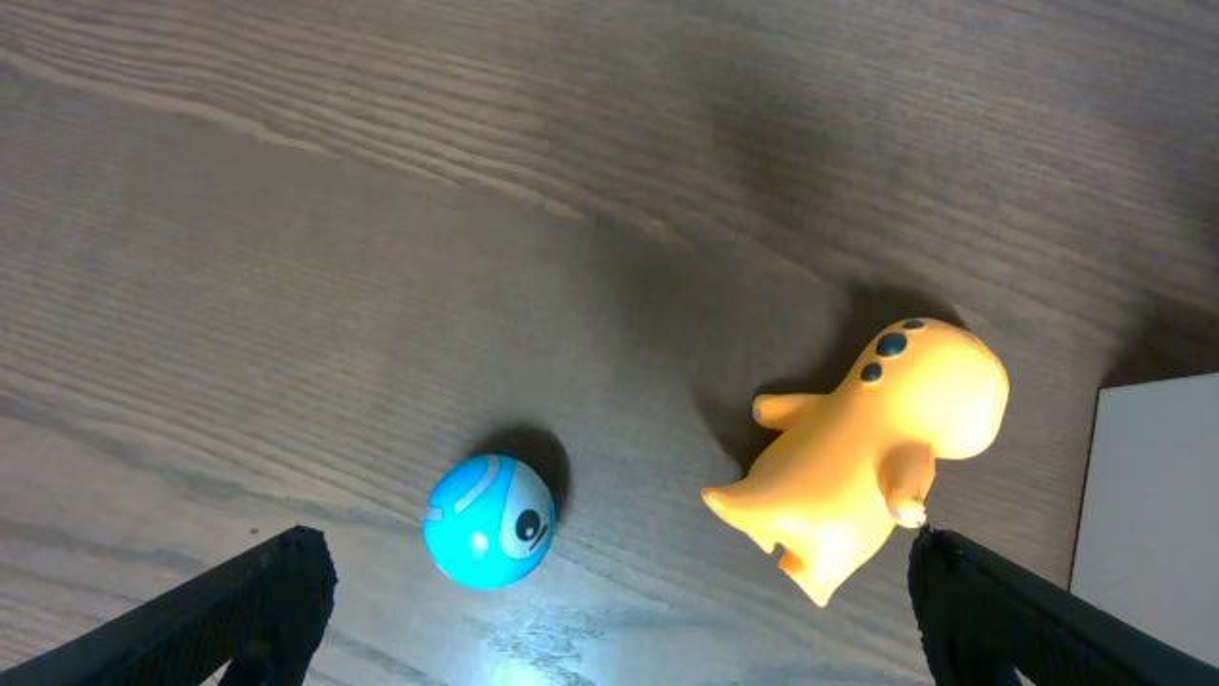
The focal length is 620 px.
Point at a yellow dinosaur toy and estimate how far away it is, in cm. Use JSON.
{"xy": [835, 484], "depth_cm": 25.6}
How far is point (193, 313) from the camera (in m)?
0.34
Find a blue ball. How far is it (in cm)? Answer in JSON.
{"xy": [488, 521], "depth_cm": 26.0}
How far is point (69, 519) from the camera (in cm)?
32.6
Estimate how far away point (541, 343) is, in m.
0.33
